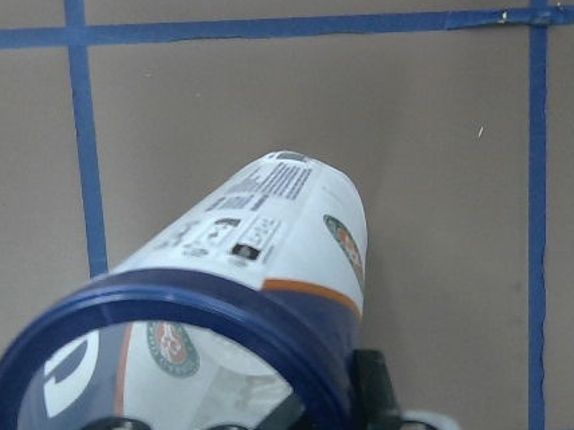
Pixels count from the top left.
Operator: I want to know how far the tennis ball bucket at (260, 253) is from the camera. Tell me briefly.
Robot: Around 15.6 cm.
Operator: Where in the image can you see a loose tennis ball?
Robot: I can't see the loose tennis ball here.
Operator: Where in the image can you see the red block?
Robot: There isn't a red block in this view.
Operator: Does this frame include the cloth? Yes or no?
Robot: No
